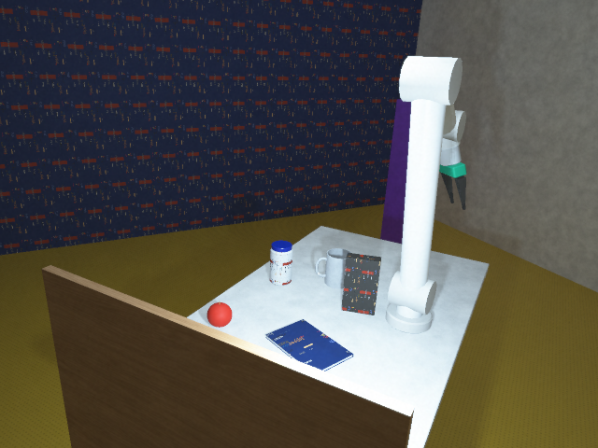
(1) Can you measure pixel (352, 281) to the book @ (309, 345)?
Solution: Straight line: 0.25 metres.
(2) how far away is the jar @ (280, 262) from the camera in this shot
Solution: That's 1.49 metres.
(3) distance from the jar @ (280, 262) to the mug @ (334, 267)?
Solution: Roughly 0.18 metres in a straight line.
(4) Give the depth of the mug @ (334, 267) relative to the camera.
Solution: Somewhere near 1.51 metres.
(5) Is pixel (538, 353) nearer to the point the photo was taken from than the book @ (309, 345)? Reply YES or NO.
Solution: NO
(6) Of the two, pixel (450, 62) and pixel (301, 324), which one is farther back?
Solution: Pixel (301, 324) is further.
(7) Can you measure pixel (538, 353) to the box @ (361, 283)?
Solution: The distance is about 1.70 metres.
(8) Verify: pixel (420, 304) has smaller depth from the camera than pixel (268, 286). Reply YES or NO.
Solution: YES
